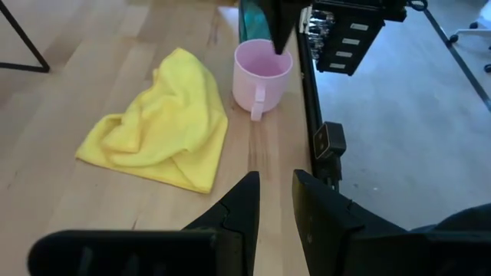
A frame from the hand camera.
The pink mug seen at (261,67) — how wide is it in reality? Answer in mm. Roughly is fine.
84 mm

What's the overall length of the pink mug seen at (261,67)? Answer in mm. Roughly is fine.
130 mm

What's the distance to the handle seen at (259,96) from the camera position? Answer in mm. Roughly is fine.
354 mm

